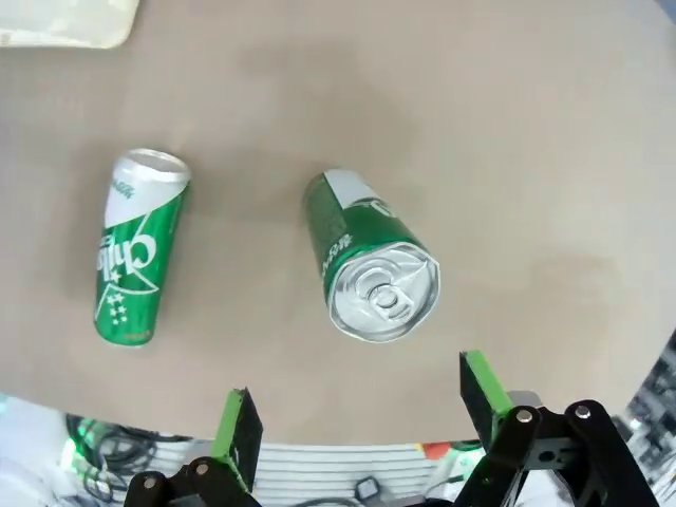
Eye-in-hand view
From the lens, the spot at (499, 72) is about 260 millimetres away.
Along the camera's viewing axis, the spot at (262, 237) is 285 millimetres out.
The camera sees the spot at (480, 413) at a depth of 105 millimetres.
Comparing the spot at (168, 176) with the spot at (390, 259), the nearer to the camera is the spot at (390, 259).
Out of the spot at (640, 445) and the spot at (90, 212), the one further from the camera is the spot at (640, 445).
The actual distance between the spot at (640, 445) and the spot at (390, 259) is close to 2676 millimetres.
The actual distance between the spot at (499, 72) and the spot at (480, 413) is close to 264 millimetres.
